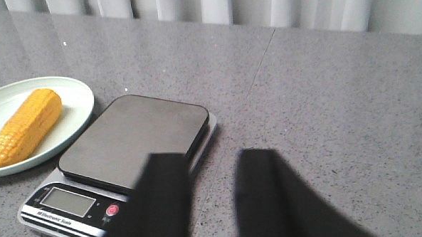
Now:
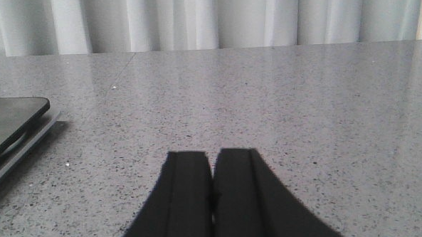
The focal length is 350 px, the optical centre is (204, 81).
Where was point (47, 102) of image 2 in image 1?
[207, 115]
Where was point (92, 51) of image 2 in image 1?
[233, 20]
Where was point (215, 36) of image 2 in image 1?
[366, 18]
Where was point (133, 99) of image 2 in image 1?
[276, 103]
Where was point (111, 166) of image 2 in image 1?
hidden
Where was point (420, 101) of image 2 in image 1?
out of view
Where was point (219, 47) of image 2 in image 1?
[367, 28]
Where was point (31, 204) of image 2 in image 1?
[201, 223]
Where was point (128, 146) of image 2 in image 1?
hidden
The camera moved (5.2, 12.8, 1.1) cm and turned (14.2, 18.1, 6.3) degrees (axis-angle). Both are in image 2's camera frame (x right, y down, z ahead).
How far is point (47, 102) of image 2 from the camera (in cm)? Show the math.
Match in image 1: (207, 115)
Lens distortion: small
With the camera's turn undone = (207, 115) rotated by (-14.2, -18.1, -6.3) degrees = (99, 217)
Disparity in y = 217 − 102 = 115 px
Pixels from centre = 217 − 81 = 136 px
Depth = (focal length × move down − pixels from centre × move ahead) / disparity = (350 × 12.8 − 136 × 1.1) / 115 = (4480 − 149.6) / 115 = 4330.4 / 115 = 37.7 cm
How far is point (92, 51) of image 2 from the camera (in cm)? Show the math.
Match in image 1: (233, 20)
Lens distortion: small
With the camera's turn undone = (233, 20) rotated by (-14.2, -18.1, -6.3) degrees = (119, 111)
Disparity in y = 111 − 51 = 60 px
Pixels from centre = 111 − 81 = 30 px
Depth = (focal length × move down − pixels from centre × move ahead) / disparity = (350 × 12.8 − 30 × 1.1) / 60 = (4480 − 33) / 60 = 4447 / 60 = 74.1 cm
